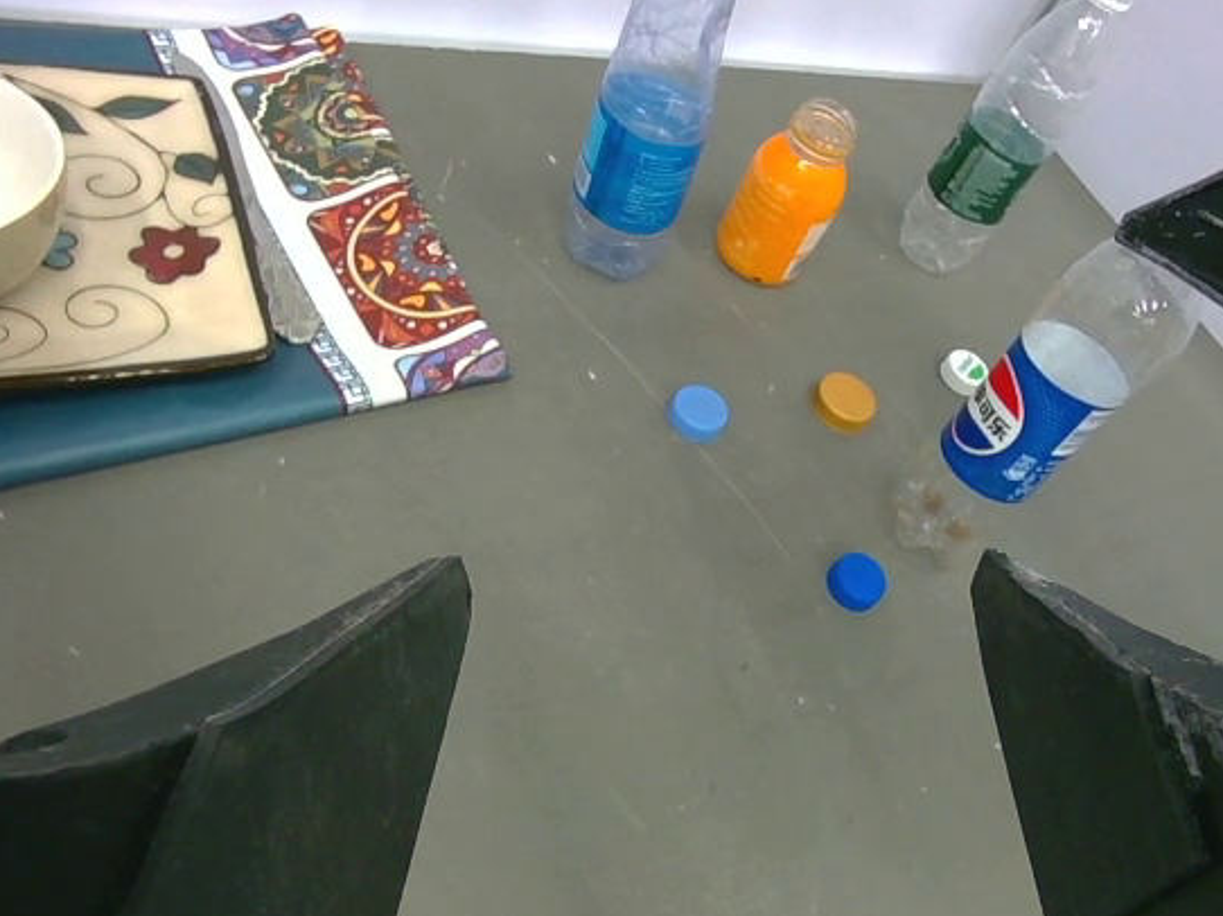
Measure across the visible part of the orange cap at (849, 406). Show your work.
Real size: about 3.9 cm
Edges: (822, 380), (867, 424)
Apparent size = sqrt((867 - 822)^2 + (424 - 380)^2) = 63 px
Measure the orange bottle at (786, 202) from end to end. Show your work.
Real size: about 12.1 cm
Edges: (746, 278), (838, 105)
Apparent size = sqrt((838 - 746)^2 + (278 - 105)^2) = 196 px
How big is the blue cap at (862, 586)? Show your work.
Real size: about 3.0 cm
Edges: (837, 561), (877, 601)
Apparent size = sqrt((877 - 837)^2 + (601 - 561)^2) = 57 px
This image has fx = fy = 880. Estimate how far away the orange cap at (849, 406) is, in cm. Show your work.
Depth = focal length * real size / apparent size = 880 * 3.9 / 63 = 54.5 cm
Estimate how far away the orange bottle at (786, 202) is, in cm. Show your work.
Depth = focal length * real size / apparent size = 880 * 12.1 / 196 = 54.3 cm
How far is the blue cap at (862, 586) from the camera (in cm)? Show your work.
Depth = focal length * real size / apparent size = 880 * 3.0 / 57 = 46.3 cm
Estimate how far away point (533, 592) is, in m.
0.41
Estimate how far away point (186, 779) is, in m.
0.07
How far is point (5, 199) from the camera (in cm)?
36.7
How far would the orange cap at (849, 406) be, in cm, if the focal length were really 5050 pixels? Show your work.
Depth = focal length * real size / apparent size = 5050 * 3.9 / 63 = 312.6 cm
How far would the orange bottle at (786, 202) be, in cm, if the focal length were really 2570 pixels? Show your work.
Depth = focal length * real size / apparent size = 2570 * 12.1 / 196 = 158.7 cm
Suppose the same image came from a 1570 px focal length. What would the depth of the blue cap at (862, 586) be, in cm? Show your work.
Depth = focal length * real size / apparent size = 1570 * 3.0 / 57 = 82.6 cm
